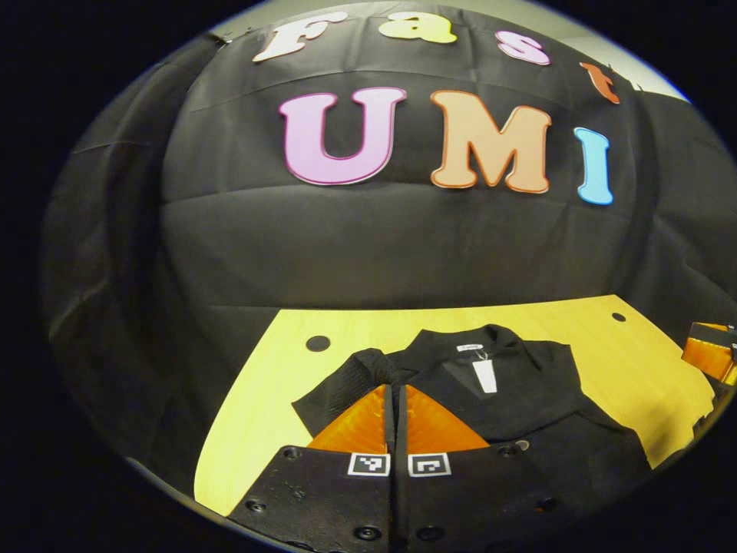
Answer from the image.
**Question:** Can you tell how far the point at x=553, y=236 is from the camera? [millimetres] No need to be exact. Reply in plain English.
**Answer:** Around 370 mm.

**Question:** Can you tell how far the point at x=285, y=296 is from the camera? [millimetres] No need to be exact. Reply in plain English.
**Answer:** Around 459 mm.

**Question:** Can you tell how far the point at x=549, y=163 is from the camera? [millimetres] No need to be exact. Reply in plain English.
**Answer:** Around 311 mm.

**Question:** Can you tell how far the point at x=411, y=128 is from the camera? [millimetres] No need to be exact. Reply in plain English.
**Answer:** Around 323 mm.

**Question:** Can you tell how far the point at x=328, y=370 is from the camera? [millimetres] No need to be exact. Reply in plain English.
**Answer:** Around 303 mm.

**Question:** Can you tell how far the point at x=590, y=188 is from the camera? [millimetres] No need to be exact. Reply in plain English.
**Answer:** Around 313 mm.

